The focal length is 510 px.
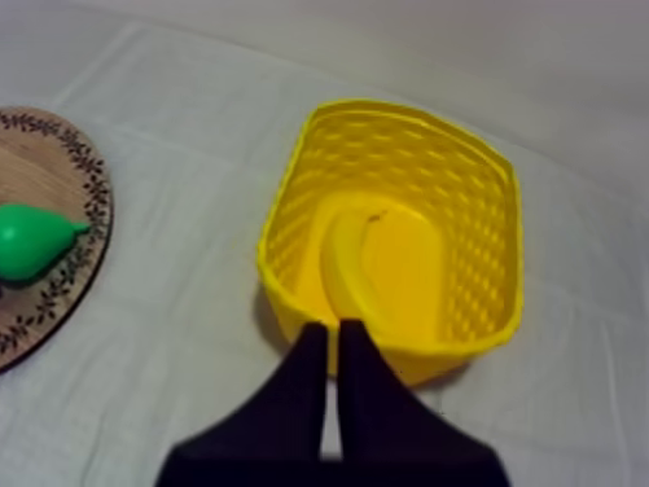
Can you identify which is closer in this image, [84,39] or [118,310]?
[118,310]

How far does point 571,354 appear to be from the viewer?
41.9cm

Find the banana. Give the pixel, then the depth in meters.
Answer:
(351, 263), 0.421 meters

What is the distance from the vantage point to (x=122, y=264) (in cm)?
39.0

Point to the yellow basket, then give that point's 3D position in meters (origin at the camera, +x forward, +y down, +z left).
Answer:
(474, 233), at (0.423, -0.008, -0.130)

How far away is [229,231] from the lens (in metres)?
0.43

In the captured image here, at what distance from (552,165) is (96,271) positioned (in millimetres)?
512

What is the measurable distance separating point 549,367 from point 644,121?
12.65 inches

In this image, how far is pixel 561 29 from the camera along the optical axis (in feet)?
1.50

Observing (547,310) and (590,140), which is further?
(590,140)

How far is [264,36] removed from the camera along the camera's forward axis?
569 mm

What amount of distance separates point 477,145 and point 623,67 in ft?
0.77

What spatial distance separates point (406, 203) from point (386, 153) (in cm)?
5.7

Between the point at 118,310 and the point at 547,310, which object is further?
the point at 547,310

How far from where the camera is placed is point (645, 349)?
0.44m

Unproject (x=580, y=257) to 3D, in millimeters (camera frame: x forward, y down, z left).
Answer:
(490, 15, -274)

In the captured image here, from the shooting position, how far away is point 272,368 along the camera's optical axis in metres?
0.37

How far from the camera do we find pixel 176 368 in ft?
1.15

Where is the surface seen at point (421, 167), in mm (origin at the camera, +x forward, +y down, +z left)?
(446, -69, -87)
